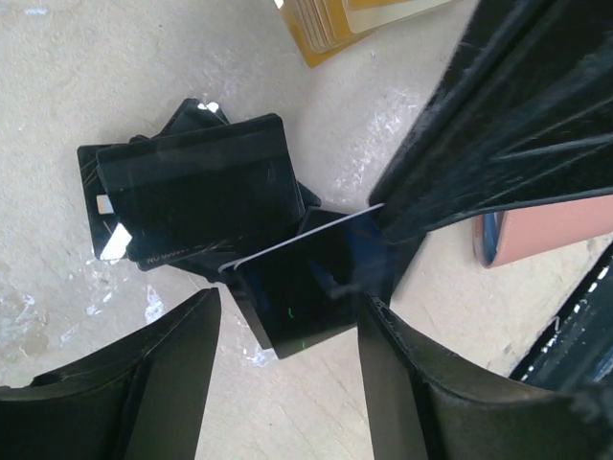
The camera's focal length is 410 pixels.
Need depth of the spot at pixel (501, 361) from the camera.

It's roughly 12.3 inches from the lens.

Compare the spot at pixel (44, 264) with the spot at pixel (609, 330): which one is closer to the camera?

The spot at pixel (44, 264) is closer.

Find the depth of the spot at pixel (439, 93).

It's 4.0 inches away.

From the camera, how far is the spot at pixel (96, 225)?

7.5 inches from the camera.

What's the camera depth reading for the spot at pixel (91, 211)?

That's 7.4 inches.

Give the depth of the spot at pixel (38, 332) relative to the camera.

Roughly 8.6 inches from the viewpoint.

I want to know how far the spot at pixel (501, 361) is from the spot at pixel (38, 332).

~12.2 inches

